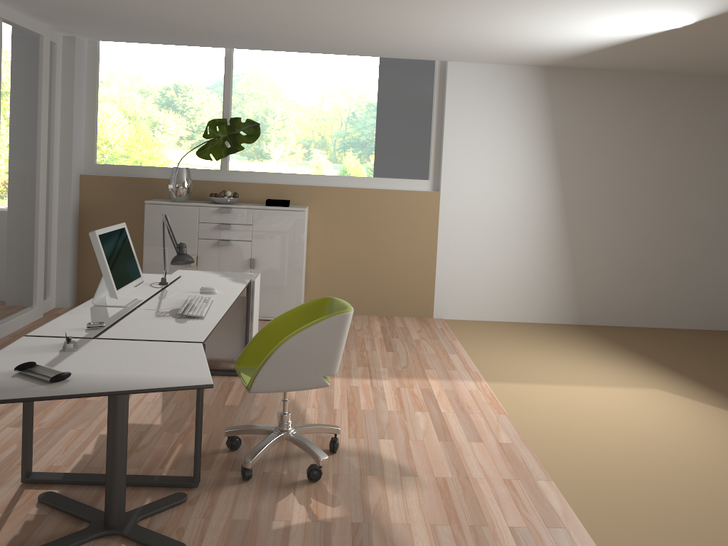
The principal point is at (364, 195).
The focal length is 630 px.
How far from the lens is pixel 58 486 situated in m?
2.86

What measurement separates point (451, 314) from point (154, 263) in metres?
2.99

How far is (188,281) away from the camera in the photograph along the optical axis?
13.9 feet

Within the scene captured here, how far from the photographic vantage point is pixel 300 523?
2.67m

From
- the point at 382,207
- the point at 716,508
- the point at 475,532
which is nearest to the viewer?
the point at 475,532

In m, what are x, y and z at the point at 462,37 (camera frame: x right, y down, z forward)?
(0.81, -1.30, 5.14)

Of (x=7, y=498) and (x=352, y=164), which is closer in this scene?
(x=7, y=498)

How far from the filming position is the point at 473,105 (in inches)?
250

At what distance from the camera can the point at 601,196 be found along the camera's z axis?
6.45 meters

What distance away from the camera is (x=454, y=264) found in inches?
253

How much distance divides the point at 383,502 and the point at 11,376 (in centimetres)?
167

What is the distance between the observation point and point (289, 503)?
2.82 meters

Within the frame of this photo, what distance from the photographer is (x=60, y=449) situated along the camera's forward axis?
322 centimetres

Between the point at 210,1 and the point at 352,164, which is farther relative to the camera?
the point at 352,164

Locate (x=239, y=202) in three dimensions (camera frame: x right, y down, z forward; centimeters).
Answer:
(-125, 7, 630)

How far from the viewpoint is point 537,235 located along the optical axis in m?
6.44

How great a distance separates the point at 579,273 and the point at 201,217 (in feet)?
12.7

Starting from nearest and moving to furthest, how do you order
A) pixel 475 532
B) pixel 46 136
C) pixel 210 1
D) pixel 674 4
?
pixel 475 532 < pixel 674 4 < pixel 210 1 < pixel 46 136

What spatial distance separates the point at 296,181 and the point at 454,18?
102 inches

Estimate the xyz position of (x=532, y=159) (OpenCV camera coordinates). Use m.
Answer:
(1.72, -0.37, 6.40)

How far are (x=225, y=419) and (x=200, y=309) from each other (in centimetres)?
77

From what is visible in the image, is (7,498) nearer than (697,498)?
Yes

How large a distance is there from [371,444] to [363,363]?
55.2 inches
